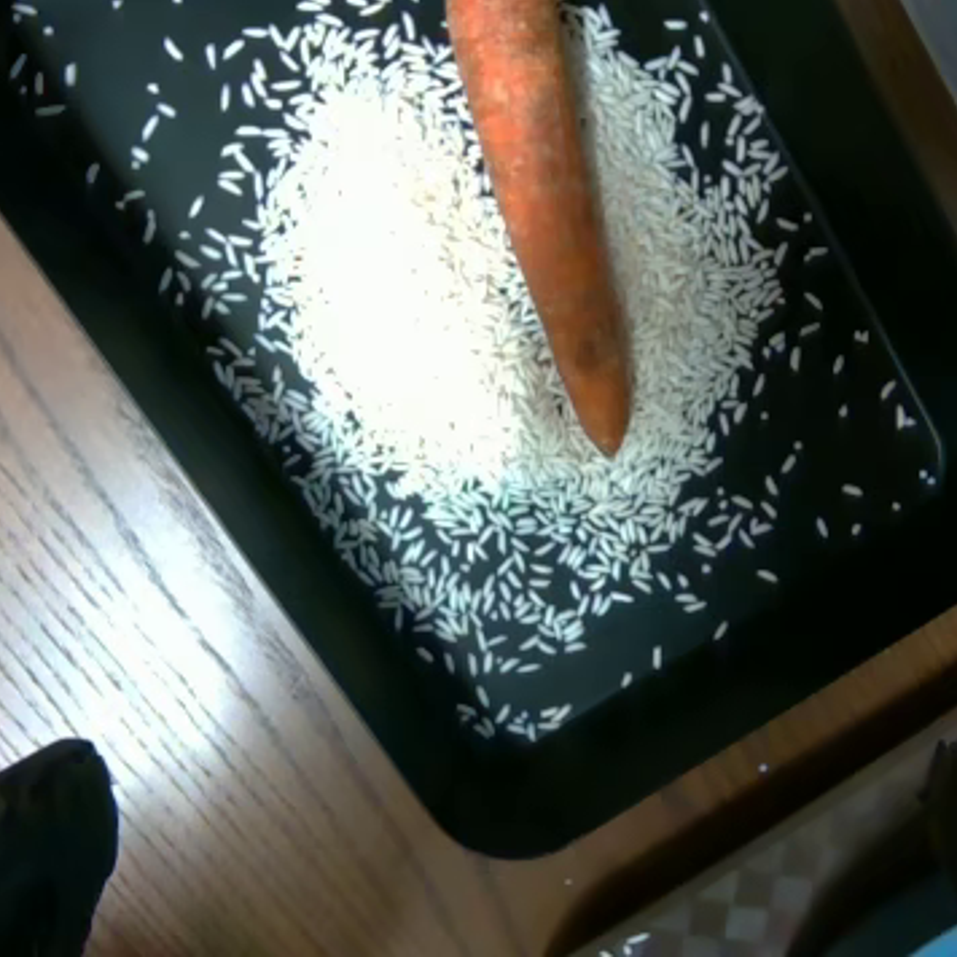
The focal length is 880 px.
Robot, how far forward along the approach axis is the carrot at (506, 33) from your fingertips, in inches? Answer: 6.2 inches.
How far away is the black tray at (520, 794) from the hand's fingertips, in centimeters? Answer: 16.7 centimeters.
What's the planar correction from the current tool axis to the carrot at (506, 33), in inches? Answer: Left 0.1 inches / up 3.0 inches.
